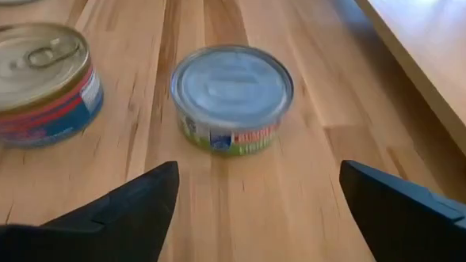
sideways move needed to align with the gold-topped tin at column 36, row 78, in centimeters?
13.4 centimetres left

What distance along the pointing axis separates the jaws from the gold-topped tin, in centimeters?
6.1 centimetres

State the up/down offset of the gold-topped tin from the gripper's pointing line in the end effector's frame. Report lengths in centimeters.
2.8 centimetres up

